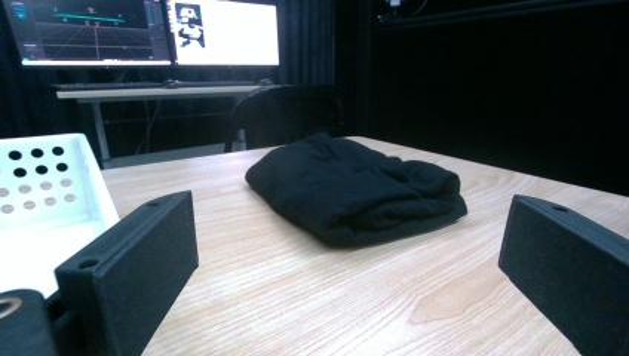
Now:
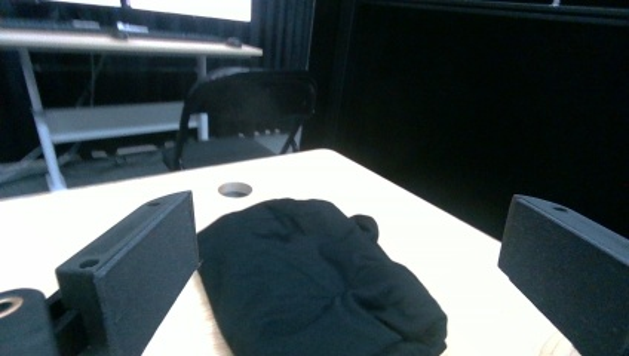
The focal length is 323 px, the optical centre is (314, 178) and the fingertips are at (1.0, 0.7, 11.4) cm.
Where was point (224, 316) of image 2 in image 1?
[278, 196]
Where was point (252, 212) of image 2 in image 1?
[295, 145]
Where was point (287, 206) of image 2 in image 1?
[322, 139]
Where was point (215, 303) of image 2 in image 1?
[270, 195]
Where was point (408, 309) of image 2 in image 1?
[426, 176]
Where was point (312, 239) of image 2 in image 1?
[345, 162]
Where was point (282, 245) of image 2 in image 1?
[321, 163]
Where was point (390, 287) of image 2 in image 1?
[410, 165]
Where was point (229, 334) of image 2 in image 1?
[282, 203]
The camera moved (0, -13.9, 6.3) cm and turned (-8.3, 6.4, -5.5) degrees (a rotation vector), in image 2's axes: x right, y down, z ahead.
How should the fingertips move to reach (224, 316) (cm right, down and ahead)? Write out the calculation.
Match in image 1: (278, 196)
Lens distortion: small
Corrected for the turn = (278, 196) rotated by (8.3, -6.4, 5.5) degrees = (241, 144)
Parallax in y = 144 - 316 = -172 px
Pixels from centre = 144 - 178 = -34 px
Depth = (focal length * move down - pixels from centre * move ahead) / parallax = (323 * (-13.9) - (-34) * 6.3) / (-172) = (-4489.7 - (-214.2)) / (-172) = -4275.5 / (-172) = 24.9 cm
Right of the camera = (x - centre x) * depth / focal length = (224 - 314) * 24.9 / 323 = -6.9 cm
Down from the camera = (y - centre y) * depth / focal length = (316 - 178) * 24.9 / 323 = 10.6 cm
From the fingertips = (right, down, depth) - fingertips = (-6.9, 10.6, 24.9) - (1.0, 0.7, 11.4) = (-7.9, 9.9, 13.5) cm
Between the fingers? no
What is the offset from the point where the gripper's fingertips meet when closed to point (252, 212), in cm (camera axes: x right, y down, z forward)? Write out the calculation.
Match in image 1: (295, 145)
Lens distortion: small
Corrected for the turn = (295, 145) rotated by (8.3, -6.4, 5.5) degrees = (263, 92)
Parallax in y = 92 - 212 = -120 px
Pixels from centre = 92 - 178 = -86 px
Depth = (focal length * move down - pixels from centre * move ahead) / parallax = (323 * (-13.9) - (-86) * 6.3) / (-120) = (-4489.7 - (-541.8)) / (-120) = -3947.9 / (-120) = 32.9 cm
Right of the camera = (x - centre x) * depth / focal length = (252 - 314) * 32.9 / 323 = -6.3 cm
Down from the camera = (y - centre y) * depth / focal length = (212 - 178) * 32.9 / 323 = 3.5 cm
From the fingertips = (right, down, depth) - fingertips = (-6.3, 3.5, 32.9) - (1.0, 0.7, 11.4) = (-7.3, 2.8, 21.5) cm
Between the fingers? no
